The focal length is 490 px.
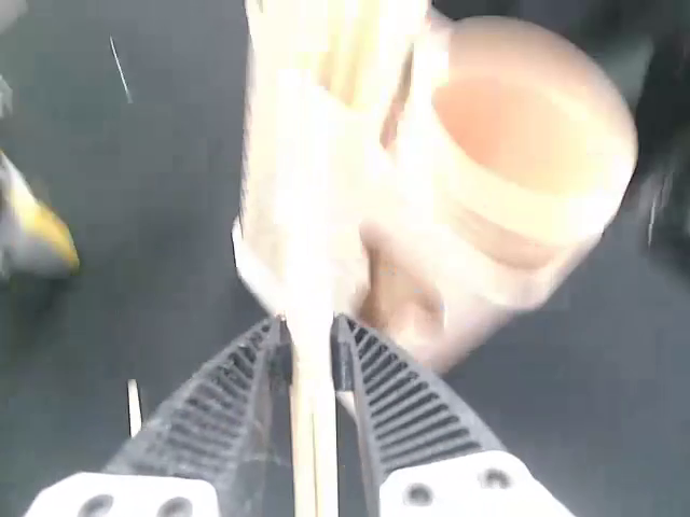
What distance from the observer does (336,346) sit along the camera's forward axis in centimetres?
12.1

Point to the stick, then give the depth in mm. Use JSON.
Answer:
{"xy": [306, 421], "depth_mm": 131}

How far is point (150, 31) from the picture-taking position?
0.406m

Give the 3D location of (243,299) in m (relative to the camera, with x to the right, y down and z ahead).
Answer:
(-0.060, 0.030, 0.309)

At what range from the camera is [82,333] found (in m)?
0.274

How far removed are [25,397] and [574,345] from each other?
35.0cm

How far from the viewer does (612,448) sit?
0.325 metres

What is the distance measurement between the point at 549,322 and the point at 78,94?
380mm

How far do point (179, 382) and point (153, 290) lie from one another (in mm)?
59

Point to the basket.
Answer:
[292, 249]

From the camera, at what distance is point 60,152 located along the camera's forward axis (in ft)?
1.059

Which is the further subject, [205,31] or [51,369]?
[205,31]

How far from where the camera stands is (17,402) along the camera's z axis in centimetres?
25.0

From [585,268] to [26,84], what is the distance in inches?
17.53

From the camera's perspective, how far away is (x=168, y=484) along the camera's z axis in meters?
0.075

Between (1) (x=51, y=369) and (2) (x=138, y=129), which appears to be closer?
(1) (x=51, y=369)

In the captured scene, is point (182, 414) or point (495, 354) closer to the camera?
point (182, 414)

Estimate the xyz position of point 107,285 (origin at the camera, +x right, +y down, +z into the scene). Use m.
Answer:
(-0.137, 0.020, 0.290)

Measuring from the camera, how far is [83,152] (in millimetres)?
327
